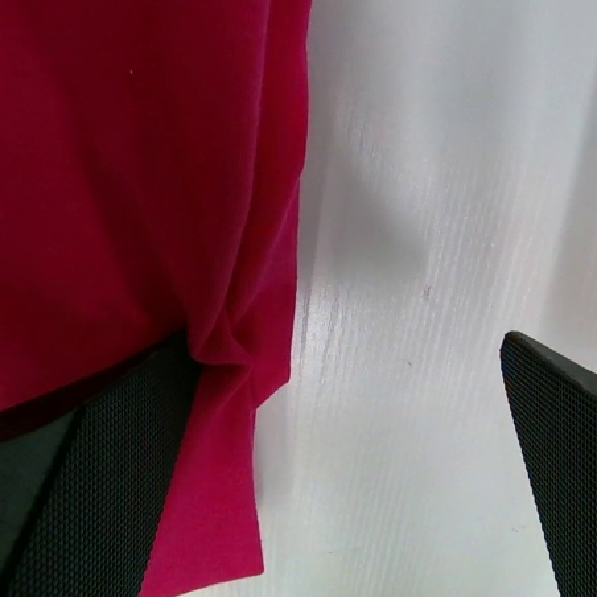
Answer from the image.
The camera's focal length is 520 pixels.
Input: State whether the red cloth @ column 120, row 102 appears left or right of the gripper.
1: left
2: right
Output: 1
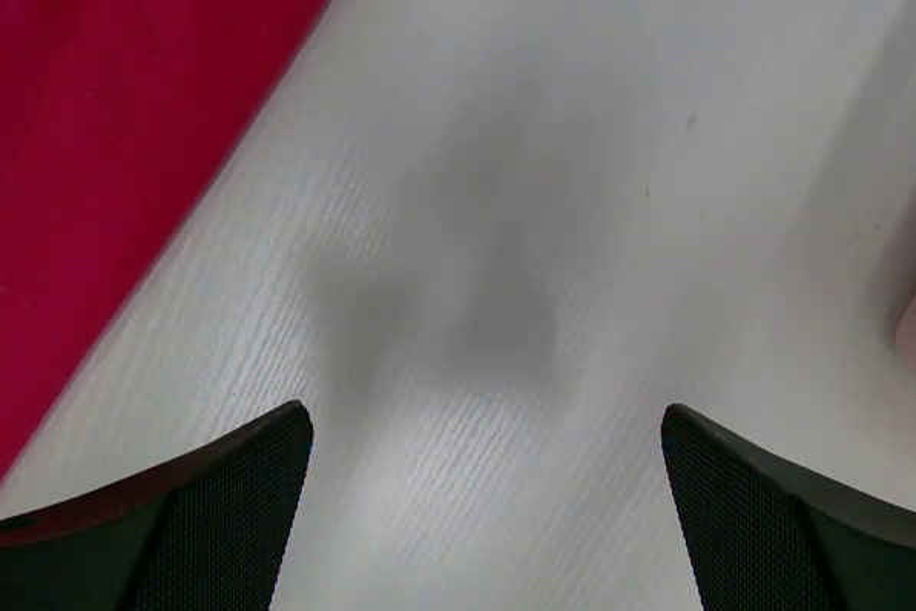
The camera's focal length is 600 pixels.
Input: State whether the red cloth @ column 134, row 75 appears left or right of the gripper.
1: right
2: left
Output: 2
